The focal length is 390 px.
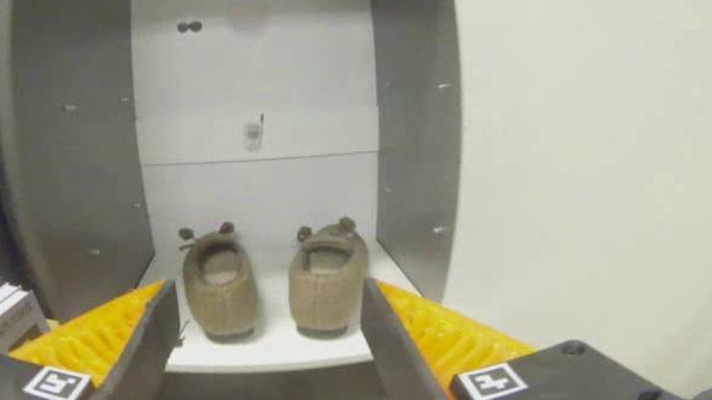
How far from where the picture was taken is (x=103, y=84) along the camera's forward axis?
0.346 metres

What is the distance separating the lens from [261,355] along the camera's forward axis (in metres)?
0.344

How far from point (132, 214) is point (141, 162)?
100 mm

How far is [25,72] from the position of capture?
190 millimetres

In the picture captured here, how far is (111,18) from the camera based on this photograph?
1.141 feet

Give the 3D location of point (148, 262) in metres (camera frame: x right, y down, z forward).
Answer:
(-0.283, 0.113, 0.493)

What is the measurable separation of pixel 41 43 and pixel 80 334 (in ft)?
0.875

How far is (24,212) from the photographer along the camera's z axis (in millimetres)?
197

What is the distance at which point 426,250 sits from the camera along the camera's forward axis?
0.435m

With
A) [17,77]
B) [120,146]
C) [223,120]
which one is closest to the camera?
[17,77]

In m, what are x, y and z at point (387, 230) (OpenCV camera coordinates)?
(0.046, 0.052, 0.571)

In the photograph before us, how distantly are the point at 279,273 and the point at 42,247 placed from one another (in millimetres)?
331

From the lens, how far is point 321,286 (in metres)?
0.360

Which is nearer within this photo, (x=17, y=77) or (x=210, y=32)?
(x=17, y=77)

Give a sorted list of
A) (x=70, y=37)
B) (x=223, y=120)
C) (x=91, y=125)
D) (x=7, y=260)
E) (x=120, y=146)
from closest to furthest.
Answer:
(x=70, y=37)
(x=91, y=125)
(x=120, y=146)
(x=223, y=120)
(x=7, y=260)

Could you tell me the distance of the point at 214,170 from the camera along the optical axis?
0.529 meters

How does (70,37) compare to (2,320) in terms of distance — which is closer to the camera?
(70,37)

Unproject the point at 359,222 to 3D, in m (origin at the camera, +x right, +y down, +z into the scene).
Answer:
(0.006, 0.040, 0.612)

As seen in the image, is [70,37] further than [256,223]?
No

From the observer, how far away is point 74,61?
0.883 ft

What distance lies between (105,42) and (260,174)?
296mm

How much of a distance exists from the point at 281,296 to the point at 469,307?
0.228m

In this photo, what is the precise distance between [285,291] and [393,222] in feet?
0.586
